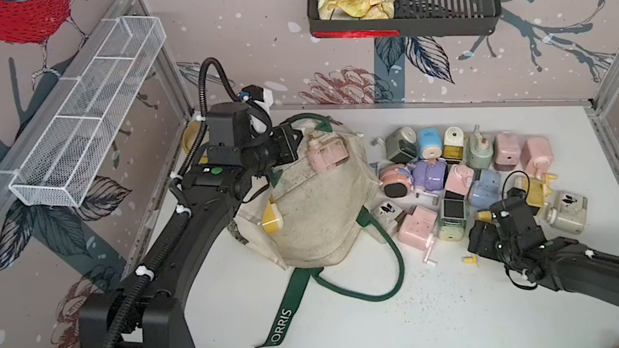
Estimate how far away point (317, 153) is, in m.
1.03
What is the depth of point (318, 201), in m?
1.03
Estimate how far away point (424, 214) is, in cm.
95.1
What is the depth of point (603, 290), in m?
0.56
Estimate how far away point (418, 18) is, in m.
1.08
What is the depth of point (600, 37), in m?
1.10
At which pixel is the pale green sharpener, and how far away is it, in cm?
(480, 156), 104.7 cm
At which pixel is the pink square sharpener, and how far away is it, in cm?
(538, 153), 103.5 cm
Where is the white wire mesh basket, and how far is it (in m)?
(52, 174), 0.702 m
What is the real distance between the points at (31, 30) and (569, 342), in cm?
111.9
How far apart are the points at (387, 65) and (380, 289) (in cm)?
59.4
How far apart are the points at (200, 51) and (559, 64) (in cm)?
96.3
